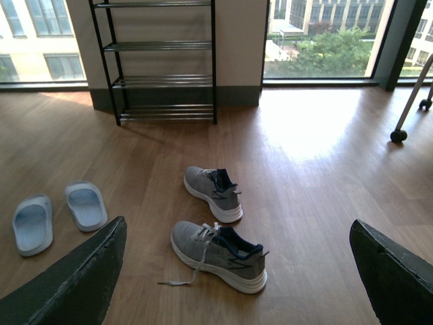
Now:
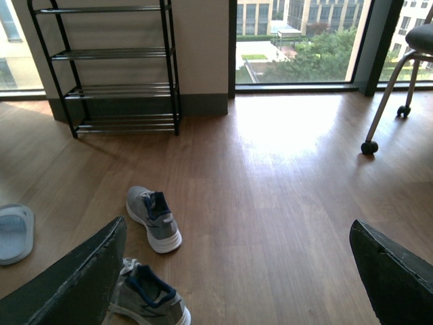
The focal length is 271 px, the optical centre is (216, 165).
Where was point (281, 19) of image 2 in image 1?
[283, 18]
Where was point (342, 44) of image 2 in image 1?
[344, 43]
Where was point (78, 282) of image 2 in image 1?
on the gripper
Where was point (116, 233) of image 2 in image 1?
on the gripper
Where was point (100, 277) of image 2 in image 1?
on the gripper
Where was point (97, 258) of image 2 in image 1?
on the gripper
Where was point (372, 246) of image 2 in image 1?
on the gripper
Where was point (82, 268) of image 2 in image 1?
on the gripper
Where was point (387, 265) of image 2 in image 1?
on the gripper
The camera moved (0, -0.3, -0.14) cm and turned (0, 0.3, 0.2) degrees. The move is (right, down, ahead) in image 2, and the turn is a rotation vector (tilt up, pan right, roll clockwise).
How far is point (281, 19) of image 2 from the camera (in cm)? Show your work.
Match in image 1: (283, 18)
Lens distortion: small
Corrected for the turn = (283, 18) rotated by (0, -0.3, -0.2) degrees = (281, 18)
Disparity in y = 18 - 19 = -1 px, too small to triangulate
Depth: about 153.6 cm
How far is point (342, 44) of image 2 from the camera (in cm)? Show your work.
Match in image 1: (344, 43)
Lens distortion: small
Corrected for the turn = (344, 43) rotated by (0, -0.3, -0.2) degrees = (342, 43)
Disparity in y = 43 - 44 = -1 px, too small to triangulate
Depth: about 160.9 cm
